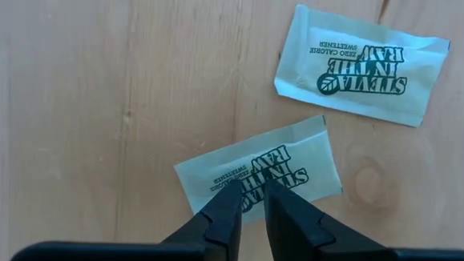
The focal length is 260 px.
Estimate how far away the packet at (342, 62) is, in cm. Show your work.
Physical size: about 5.5 cm
Edges: (283, 48), (433, 84)
Size in the image = sqrt((433 - 283)^2 + (84 - 48)^2) = 154 px
Depth = focal length * physical size / size in the image = 260 * 5.5 / 154 = 9.3 cm
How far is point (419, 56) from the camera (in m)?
0.090
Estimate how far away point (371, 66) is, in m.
0.090
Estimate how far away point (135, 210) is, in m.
0.097
